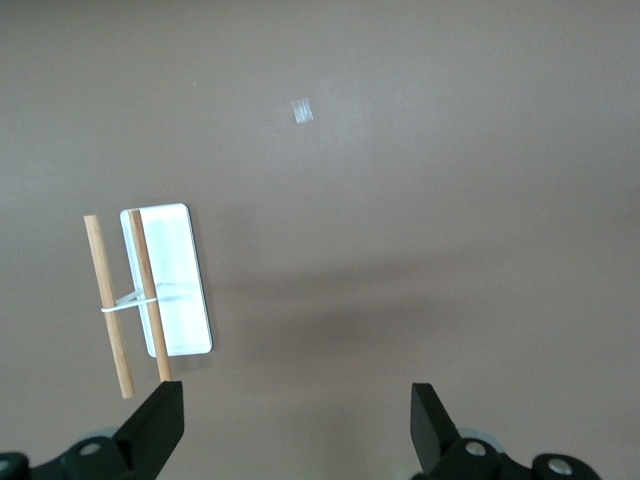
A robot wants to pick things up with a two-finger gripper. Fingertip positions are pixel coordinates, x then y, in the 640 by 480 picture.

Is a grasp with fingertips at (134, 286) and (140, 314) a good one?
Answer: Yes

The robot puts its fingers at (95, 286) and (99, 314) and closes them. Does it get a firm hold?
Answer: No

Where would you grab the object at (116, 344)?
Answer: [[133, 287], [136, 313]]

